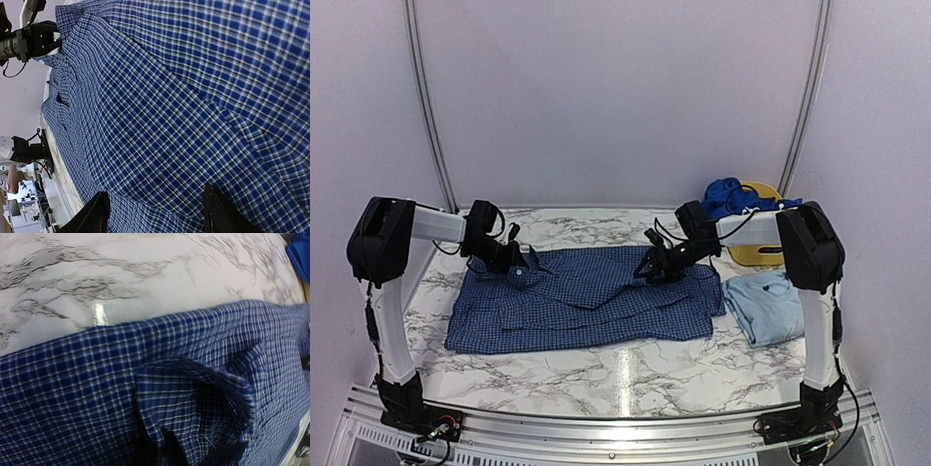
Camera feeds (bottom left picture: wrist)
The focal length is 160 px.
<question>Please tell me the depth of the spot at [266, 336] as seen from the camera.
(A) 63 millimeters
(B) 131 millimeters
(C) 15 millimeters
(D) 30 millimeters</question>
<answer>B</answer>
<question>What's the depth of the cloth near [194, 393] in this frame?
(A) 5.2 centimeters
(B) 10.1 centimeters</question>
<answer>B</answer>
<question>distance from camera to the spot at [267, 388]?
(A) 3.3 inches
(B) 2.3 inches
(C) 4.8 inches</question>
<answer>C</answer>
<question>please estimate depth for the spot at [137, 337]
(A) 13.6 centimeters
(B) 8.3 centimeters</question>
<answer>B</answer>
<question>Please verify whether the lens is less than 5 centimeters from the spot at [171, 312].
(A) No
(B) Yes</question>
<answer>A</answer>
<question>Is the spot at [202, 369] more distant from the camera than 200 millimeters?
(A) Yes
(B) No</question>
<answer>B</answer>
